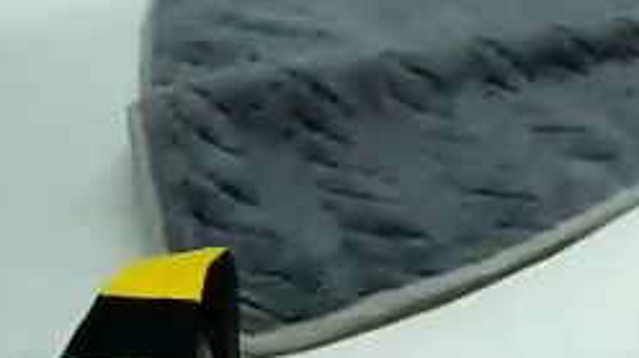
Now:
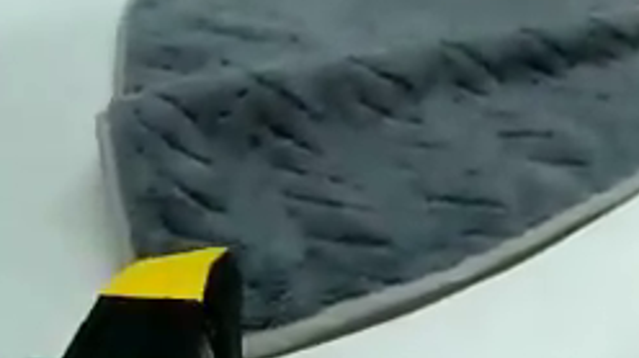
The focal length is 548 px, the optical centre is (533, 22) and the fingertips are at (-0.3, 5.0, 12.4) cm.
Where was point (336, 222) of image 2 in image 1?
[370, 214]
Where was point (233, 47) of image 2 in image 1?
[260, 42]
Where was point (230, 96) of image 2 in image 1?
[264, 90]
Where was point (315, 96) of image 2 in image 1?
[348, 90]
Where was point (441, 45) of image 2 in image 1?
[473, 41]
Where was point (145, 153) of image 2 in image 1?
[179, 145]
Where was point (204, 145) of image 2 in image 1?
[237, 138]
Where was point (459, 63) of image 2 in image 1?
[491, 60]
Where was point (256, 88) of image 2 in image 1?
[289, 82]
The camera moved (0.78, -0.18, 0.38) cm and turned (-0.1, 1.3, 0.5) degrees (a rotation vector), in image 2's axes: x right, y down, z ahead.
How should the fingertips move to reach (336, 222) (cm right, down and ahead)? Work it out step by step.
Same point in image 1: (370, 214)
Lens distortion: too large to triangulate
Depth by eye ≈ 17.0 cm
Right of the camera ≈ -6.8 cm
Down from the camera ≈ 6.8 cm
Offset = (right, down, depth) - fingertips = (-6.8, 6.8, 17.0) - (-0.3, 5.0, 12.4) = (-6.5, 1.8, 4.6) cm
If I closed now, would that point be between the fingertips? no
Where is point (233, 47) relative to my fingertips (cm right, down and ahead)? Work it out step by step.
Same point in image 1: (260, 42)
Lens distortion: too large to triangulate
Depth by eye ≈ 25.3 cm
Right of the camera ≈ -15.6 cm
Down from the camera ≈ 1.3 cm
Offset = (right, down, depth) - fingertips = (-15.6, 1.3, 25.3) - (-0.3, 5.0, 12.4) = (-15.3, -3.7, 12.9) cm
If I closed now, would that point be between the fingertips? no
